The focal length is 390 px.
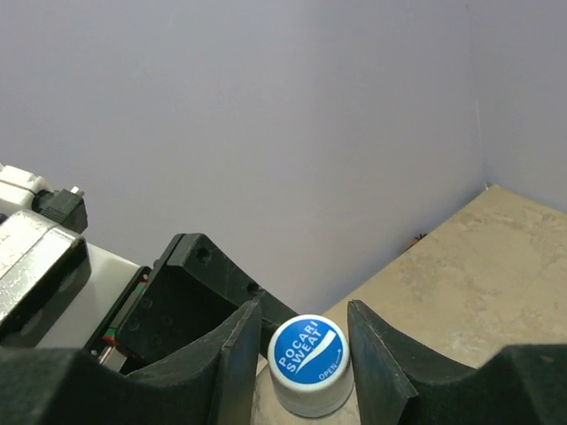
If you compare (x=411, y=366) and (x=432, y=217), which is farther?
(x=432, y=217)

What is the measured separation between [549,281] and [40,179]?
0.725m

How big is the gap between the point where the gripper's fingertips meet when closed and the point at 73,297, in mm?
101

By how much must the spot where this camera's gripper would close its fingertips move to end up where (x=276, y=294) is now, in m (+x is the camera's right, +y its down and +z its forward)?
(-0.019, 0.119, 0.590)

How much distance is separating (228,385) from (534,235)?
784mm

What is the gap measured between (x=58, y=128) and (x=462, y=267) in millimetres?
692

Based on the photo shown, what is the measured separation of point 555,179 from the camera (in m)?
0.686

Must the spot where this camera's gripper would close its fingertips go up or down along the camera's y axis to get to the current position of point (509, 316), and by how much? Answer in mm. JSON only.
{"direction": "down", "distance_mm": 134}

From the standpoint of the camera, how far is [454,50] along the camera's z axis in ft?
2.240

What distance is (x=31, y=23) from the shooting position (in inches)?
17.71

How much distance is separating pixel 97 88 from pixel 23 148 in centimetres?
11.5

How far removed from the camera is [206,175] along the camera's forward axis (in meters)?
0.596

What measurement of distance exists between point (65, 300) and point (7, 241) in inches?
1.45

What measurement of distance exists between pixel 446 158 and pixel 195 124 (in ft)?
1.682

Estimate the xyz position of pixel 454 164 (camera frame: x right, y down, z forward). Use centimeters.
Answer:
(36.1, -10.2, 79.0)

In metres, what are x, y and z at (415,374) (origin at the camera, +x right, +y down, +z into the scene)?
(0.024, 0.030, 0.068)

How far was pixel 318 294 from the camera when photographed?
2.550 feet

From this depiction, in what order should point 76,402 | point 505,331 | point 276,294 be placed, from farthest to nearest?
point 276,294 → point 505,331 → point 76,402

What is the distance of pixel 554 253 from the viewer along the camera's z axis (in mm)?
651

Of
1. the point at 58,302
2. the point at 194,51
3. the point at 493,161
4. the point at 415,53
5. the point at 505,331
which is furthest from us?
the point at 493,161

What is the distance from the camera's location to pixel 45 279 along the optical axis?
0.453ft

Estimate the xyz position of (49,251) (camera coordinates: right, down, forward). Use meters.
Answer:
(-0.082, 0.014, 0.140)

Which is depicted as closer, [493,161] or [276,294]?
[276,294]

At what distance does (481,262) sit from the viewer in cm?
70.3

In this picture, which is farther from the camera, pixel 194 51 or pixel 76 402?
pixel 194 51

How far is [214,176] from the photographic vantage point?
1.972 feet

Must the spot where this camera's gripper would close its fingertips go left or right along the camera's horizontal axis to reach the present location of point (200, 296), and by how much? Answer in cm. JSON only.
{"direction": "left", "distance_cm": 5.0}
